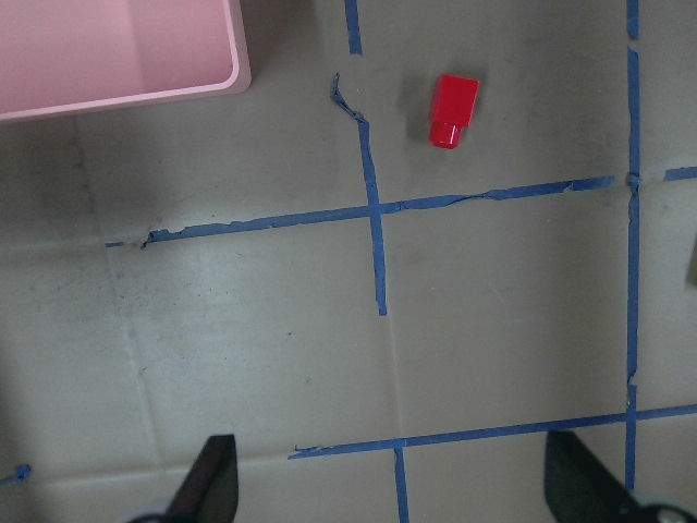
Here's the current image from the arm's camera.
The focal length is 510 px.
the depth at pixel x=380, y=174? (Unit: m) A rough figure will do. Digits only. 0.46
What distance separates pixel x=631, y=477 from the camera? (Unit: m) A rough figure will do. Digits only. 0.53
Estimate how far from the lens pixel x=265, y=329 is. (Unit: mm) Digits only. 489
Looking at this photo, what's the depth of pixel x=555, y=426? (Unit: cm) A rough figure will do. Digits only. 52
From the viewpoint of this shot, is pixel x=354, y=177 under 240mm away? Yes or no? no
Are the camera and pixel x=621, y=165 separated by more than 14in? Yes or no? yes
